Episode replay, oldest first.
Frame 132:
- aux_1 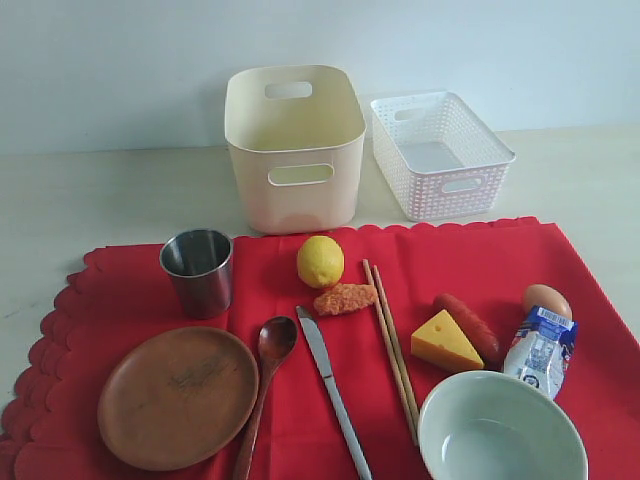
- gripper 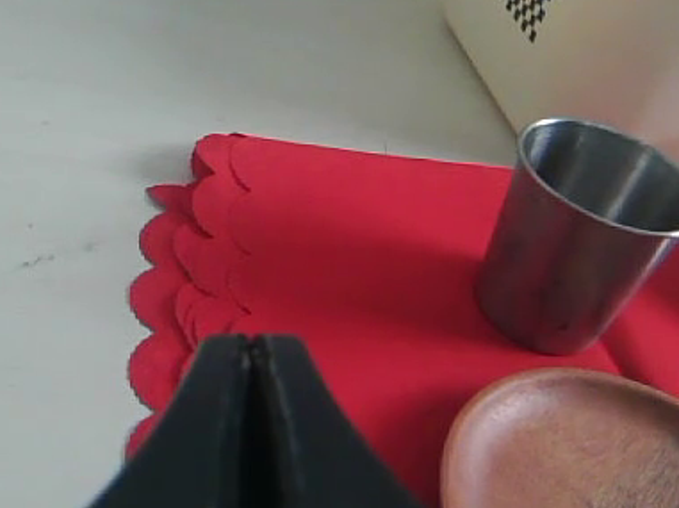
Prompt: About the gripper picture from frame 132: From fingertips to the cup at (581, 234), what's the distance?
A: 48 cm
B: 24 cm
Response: B

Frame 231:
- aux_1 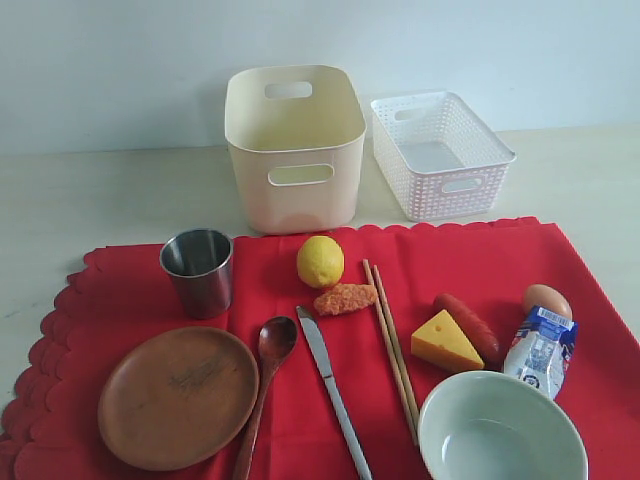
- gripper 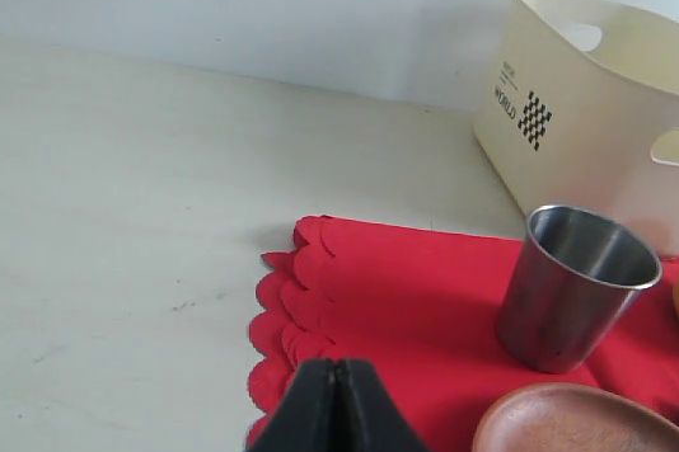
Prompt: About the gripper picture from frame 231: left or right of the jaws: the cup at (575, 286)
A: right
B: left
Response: A

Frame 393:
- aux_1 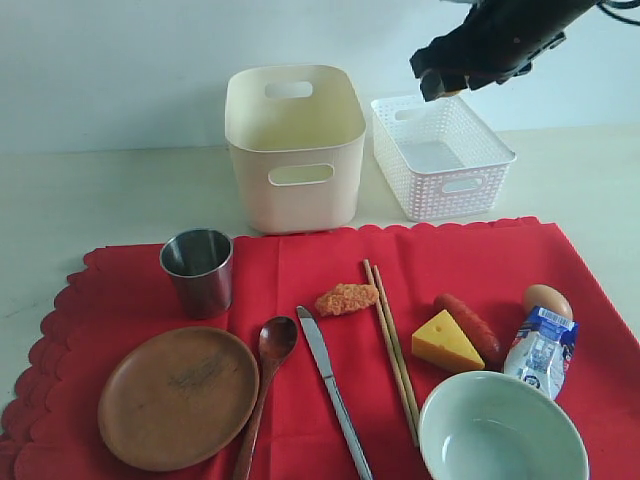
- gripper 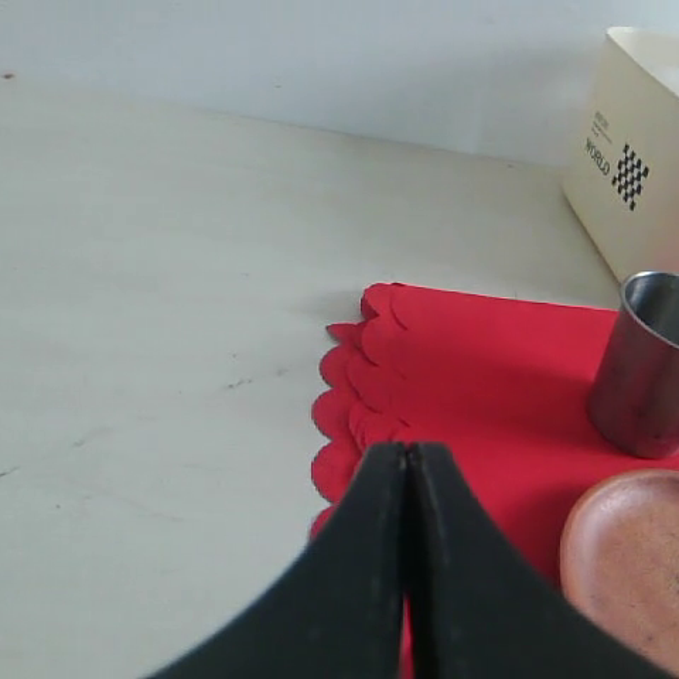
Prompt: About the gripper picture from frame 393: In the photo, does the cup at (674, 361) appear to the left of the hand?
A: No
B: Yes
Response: A

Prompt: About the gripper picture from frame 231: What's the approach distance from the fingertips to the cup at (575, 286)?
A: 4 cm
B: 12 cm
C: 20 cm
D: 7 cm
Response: C

